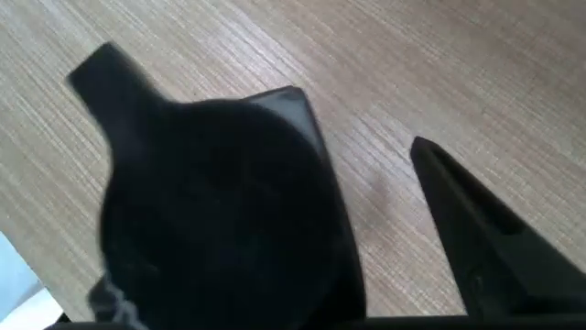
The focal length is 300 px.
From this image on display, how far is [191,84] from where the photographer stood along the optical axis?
18.3cm

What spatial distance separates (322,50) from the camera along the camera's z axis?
17.6 centimetres

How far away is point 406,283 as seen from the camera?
0.488 feet

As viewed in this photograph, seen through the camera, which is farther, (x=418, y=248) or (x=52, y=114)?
(x=52, y=114)

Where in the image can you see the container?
[229, 211]

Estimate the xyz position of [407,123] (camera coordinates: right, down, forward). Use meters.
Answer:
(0.063, -0.022, 0.162)

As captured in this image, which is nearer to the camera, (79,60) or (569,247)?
(569,247)

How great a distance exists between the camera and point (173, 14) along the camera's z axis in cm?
19.4

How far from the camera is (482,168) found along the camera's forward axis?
15.3cm

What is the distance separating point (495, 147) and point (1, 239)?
0.295 meters

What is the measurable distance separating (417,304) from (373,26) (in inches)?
6.05

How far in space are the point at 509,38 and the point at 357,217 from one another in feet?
0.426

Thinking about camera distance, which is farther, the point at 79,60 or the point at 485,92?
the point at 79,60

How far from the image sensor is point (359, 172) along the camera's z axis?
0.527ft

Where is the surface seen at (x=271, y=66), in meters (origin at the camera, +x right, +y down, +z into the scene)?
(-0.012, -0.058, 0.178)

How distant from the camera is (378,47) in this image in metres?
0.172

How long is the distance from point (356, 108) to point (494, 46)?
8.3cm

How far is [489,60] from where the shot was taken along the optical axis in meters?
0.162
